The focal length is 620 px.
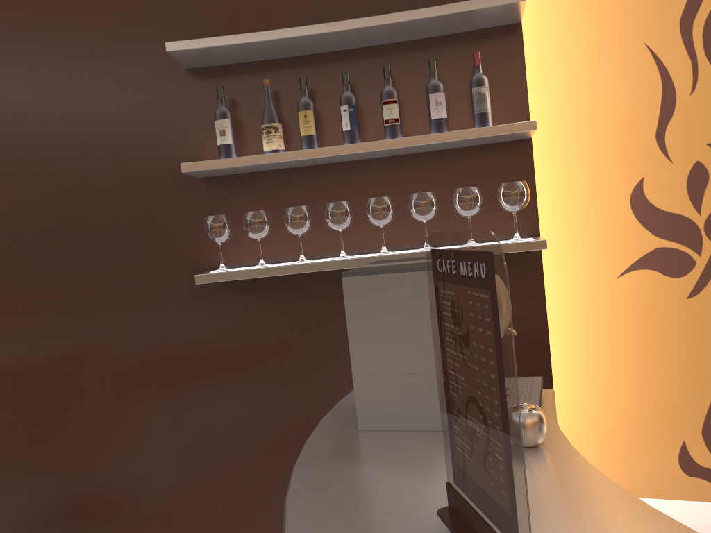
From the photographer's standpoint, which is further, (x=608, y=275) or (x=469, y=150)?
(x=608, y=275)

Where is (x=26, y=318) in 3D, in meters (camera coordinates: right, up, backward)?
(-1.34, -0.21, -2.52)

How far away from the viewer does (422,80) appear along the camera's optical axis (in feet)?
8.09

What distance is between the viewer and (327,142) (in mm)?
2525

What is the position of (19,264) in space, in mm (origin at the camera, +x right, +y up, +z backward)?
(-1366, 10, -2501)

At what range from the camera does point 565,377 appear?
10.5ft

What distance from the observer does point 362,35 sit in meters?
2.33

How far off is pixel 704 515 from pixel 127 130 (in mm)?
3123

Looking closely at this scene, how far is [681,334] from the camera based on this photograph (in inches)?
117

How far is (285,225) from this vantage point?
2407 mm

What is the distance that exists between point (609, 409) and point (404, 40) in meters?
2.09

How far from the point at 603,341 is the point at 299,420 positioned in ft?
5.26

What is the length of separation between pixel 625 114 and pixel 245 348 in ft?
6.91

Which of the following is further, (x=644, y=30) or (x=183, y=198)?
(x=644, y=30)

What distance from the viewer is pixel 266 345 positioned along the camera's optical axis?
8.52 ft

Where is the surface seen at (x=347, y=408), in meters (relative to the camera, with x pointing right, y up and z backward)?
(-0.02, -0.34, -1.48)

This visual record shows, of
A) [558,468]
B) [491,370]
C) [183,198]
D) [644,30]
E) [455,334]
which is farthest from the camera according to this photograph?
[644,30]

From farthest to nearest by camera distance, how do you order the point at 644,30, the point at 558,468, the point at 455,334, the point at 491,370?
the point at 644,30 → the point at 558,468 → the point at 455,334 → the point at 491,370

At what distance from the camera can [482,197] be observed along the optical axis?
2320 millimetres

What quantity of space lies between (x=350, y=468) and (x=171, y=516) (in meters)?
1.84

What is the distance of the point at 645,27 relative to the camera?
9.53 feet

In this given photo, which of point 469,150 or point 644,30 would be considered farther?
point 644,30

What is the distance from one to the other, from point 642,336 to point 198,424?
2160 millimetres
